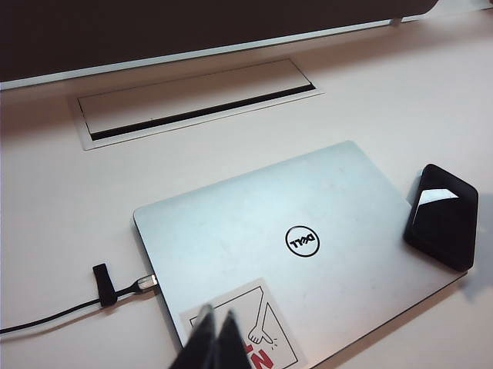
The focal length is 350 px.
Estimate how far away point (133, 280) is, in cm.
36.6
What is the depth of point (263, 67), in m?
0.632
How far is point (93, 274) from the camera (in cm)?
36.4
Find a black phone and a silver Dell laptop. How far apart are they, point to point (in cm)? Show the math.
Black phone: at (441, 228), depth ≈ 42.7 cm
Silver Dell laptop: at (310, 224), depth ≈ 41.4 cm
Difference in the image plane ≈ 16.0 cm
Depth difference = 42.7 − 41.4 = 1.3 cm
Straight-line distance = √(difference in the image plane² + depth difference²) = √(16.0² + 1.3²) = 16.1 cm
